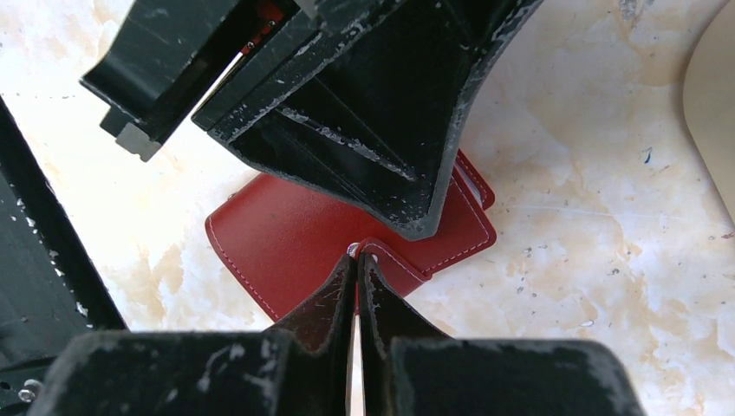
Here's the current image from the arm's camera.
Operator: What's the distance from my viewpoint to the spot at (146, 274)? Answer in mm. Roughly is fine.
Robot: around 198 millimeters
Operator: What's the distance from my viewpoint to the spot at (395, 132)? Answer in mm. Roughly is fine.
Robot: around 94 millimeters
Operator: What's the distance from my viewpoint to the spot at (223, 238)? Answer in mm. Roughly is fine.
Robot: around 163 millimeters
